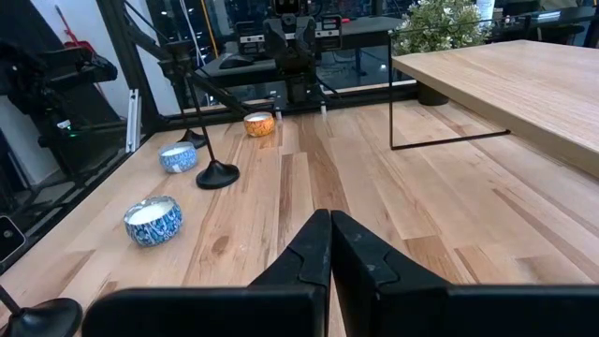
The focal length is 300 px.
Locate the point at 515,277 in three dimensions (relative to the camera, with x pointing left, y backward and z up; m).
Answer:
(-0.182, -0.261, -0.095)

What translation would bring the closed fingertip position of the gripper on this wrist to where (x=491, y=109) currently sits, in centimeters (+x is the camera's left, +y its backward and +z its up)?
(-12.8, -11.5, 6.2)

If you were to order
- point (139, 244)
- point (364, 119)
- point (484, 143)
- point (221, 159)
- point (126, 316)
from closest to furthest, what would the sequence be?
point (126, 316), point (139, 244), point (484, 143), point (221, 159), point (364, 119)

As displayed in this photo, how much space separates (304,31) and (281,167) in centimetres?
22.6

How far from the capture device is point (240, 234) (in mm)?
357

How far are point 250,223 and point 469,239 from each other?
0.802ft

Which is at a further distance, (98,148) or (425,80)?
(98,148)

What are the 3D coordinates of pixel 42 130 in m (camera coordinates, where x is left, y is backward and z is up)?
(0.644, -0.733, 0.093)

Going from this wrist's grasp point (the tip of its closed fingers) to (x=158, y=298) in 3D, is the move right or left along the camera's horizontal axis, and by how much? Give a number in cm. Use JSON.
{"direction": "left", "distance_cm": 2.7}

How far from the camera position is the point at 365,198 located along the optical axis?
0.393 m

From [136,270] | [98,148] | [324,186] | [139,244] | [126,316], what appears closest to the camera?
[126,316]

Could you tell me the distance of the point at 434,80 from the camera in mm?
312

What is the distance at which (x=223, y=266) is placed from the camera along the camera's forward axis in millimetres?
314

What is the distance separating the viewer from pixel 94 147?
75.8cm

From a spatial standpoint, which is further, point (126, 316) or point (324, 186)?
point (324, 186)

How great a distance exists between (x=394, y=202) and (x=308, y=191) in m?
0.117

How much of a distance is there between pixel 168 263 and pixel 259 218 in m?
0.113

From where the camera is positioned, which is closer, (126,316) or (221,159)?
(126,316)

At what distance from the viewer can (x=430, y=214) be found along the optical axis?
1.146 ft

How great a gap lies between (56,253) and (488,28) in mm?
762

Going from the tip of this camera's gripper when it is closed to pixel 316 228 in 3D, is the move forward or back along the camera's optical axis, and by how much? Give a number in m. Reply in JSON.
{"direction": "back", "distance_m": 0.023}

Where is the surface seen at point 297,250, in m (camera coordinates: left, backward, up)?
(0.002, -0.072, -0.019)

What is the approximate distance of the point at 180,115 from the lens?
2.492 feet

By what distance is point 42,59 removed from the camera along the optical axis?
721mm

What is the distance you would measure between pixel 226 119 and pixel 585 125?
0.674 metres

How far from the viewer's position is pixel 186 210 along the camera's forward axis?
1.362 ft

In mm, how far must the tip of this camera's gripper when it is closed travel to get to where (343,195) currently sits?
299
